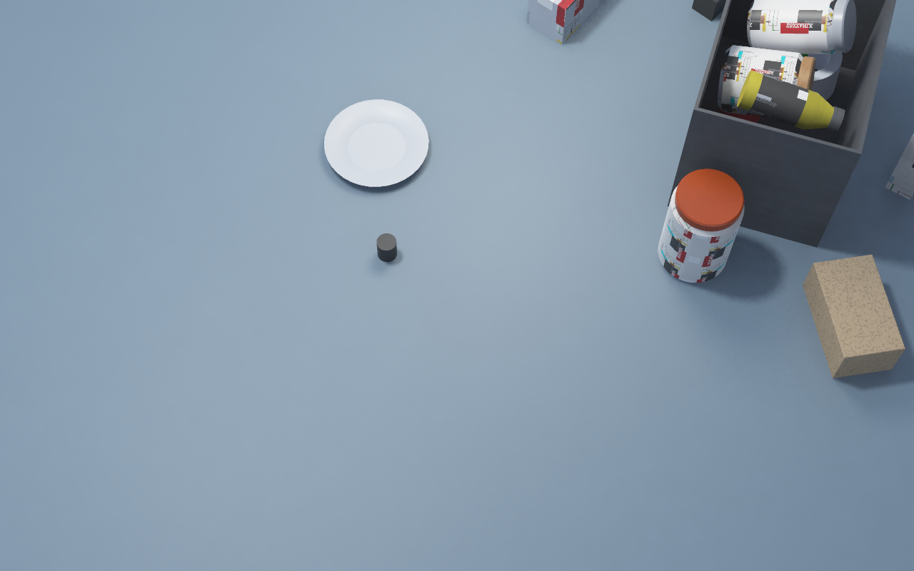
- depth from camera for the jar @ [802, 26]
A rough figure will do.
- 1.7 m
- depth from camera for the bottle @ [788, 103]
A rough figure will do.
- 1.7 m
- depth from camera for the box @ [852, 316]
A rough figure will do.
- 1.7 m
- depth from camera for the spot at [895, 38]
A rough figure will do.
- 2.0 m
